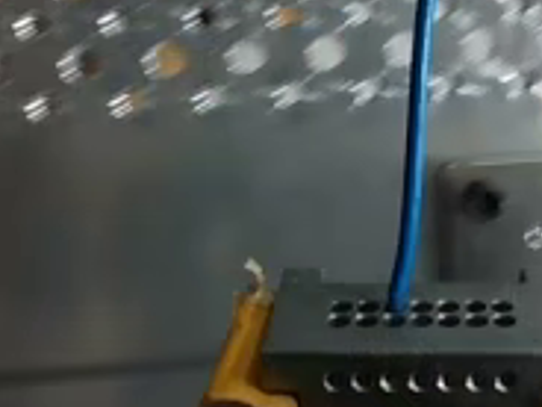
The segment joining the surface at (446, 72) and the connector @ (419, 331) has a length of 12.2 centimetres.
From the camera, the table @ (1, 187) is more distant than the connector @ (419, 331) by 11.9 centimetres.
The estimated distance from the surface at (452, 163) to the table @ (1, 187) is 11.3 centimetres.
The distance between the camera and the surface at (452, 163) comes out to 22.5 centimetres.
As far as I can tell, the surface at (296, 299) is 12.6 centimetres from the camera.
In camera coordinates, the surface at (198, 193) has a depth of 23.1 centimetres.
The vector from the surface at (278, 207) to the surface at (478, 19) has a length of 7.1 centimetres.
